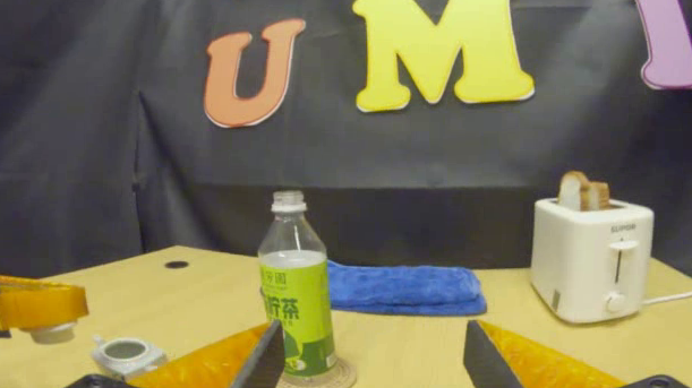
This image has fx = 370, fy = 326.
The width across the bottle at (291, 250) works out to 0.057 metres.
Seen from the camera, of the bottle at (291, 250) and the towel at (452, 295) the further one is the towel.
